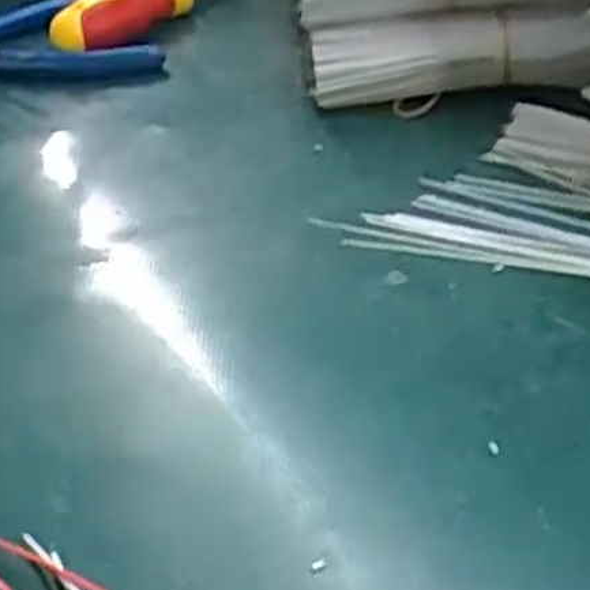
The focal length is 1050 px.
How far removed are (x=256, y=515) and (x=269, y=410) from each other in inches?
1.70

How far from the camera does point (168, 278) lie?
345 mm

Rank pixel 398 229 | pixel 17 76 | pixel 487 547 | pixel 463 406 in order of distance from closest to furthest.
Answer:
pixel 487 547 → pixel 463 406 → pixel 398 229 → pixel 17 76

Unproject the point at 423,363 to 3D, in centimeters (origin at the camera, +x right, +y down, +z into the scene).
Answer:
(3.6, 1.9, 29.2)

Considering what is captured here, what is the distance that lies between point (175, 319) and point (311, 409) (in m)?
0.060

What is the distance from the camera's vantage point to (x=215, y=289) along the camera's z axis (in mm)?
341

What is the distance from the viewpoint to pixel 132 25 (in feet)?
1.626

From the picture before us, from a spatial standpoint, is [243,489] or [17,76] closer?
[243,489]

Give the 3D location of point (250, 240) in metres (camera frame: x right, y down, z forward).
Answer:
(-0.016, -0.019, 0.364)

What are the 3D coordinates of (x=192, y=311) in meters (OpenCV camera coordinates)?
(-0.032, 0.005, 0.332)

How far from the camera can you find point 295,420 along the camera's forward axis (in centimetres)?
29.0

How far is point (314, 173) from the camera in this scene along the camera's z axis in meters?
0.386

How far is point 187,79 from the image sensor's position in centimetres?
45.9

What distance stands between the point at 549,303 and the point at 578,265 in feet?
0.067

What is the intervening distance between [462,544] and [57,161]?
0.235 metres

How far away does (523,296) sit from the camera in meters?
0.312

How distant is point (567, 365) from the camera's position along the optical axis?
0.942 ft

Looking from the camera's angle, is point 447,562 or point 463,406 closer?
point 447,562

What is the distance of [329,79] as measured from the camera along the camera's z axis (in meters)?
0.416

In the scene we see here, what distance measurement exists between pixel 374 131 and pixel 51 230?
0.130 meters

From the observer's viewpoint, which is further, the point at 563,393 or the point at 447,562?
the point at 563,393

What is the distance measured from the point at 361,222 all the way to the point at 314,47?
0.325 ft

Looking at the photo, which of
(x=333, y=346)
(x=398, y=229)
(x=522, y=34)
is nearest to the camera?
(x=333, y=346)
